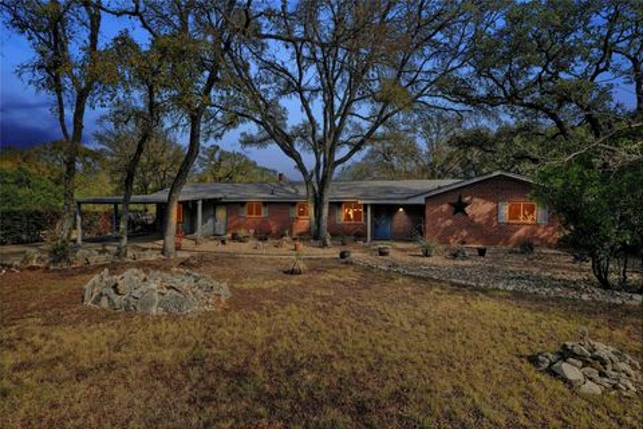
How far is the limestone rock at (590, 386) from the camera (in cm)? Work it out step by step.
Edge pixels: (580, 385), (602, 391)
Physical span ≈ 29.3 cm
Span in pixels = √((602 − 580)² + (391 − 385)²) = 23 px
Focal length ≈ 350 px
Depth = focal length × physical span / span in pixels = 350 × 29.3 / 23 = 445.9 cm
